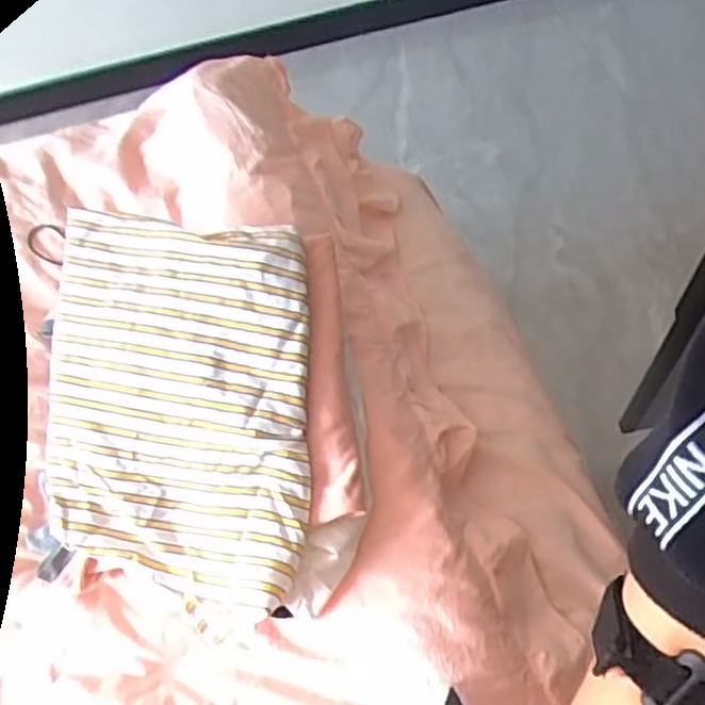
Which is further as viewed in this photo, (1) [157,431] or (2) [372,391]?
(2) [372,391]

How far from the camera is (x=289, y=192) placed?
69.5cm

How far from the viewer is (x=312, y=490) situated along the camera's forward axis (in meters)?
0.523

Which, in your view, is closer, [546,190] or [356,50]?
[546,190]

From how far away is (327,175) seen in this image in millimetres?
764

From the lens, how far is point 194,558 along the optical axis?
516 millimetres

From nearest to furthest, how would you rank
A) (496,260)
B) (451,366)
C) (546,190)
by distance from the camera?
(451,366) → (496,260) → (546,190)

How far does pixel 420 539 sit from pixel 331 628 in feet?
0.302

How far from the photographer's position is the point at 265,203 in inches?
27.16

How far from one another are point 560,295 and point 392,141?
0.561 meters

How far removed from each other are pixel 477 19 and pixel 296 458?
7.703 feet

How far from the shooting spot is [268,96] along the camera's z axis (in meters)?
0.768

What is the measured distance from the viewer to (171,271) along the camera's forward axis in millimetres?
561

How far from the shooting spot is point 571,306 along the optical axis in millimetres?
1438

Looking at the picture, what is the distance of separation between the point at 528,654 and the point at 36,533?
15.28 inches

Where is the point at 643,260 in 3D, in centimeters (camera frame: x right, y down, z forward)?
(65.0, -20.6, 161.0)

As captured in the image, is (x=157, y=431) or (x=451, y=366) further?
(x=451, y=366)

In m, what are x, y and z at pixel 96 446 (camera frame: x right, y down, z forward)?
(-0.191, 0.070, 0.538)

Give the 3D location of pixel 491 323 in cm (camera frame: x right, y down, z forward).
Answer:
(15.0, -3.2, 77.7)

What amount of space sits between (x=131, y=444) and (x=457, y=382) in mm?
321

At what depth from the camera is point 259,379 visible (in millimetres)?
534

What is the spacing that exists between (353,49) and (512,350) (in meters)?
1.553

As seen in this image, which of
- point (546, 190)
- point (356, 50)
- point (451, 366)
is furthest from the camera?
point (356, 50)
